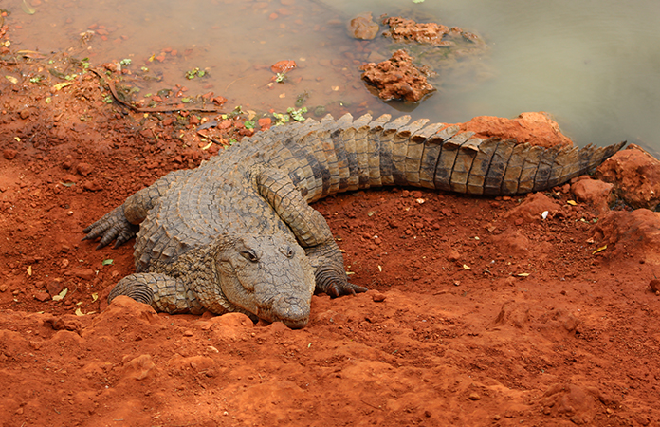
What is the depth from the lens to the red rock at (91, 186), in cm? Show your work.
Edges: (82, 186), (101, 186)
Physical size across the line of sight: about 25.1 cm
Apparent size = 101 - 82 = 19 px
Focal length: about 460 px
Distance from the camera = focal length * physical size / apparent size = 460 * 25.1 / 19 = 607.7 cm
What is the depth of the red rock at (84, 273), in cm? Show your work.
Edges: (72, 274), (95, 274)
Physical size across the line of sight: about 24.7 cm
Apparent size = 95 - 72 = 23 px
Distance from the camera = focal length * physical size / apparent size = 460 * 24.7 / 23 = 494.0 cm
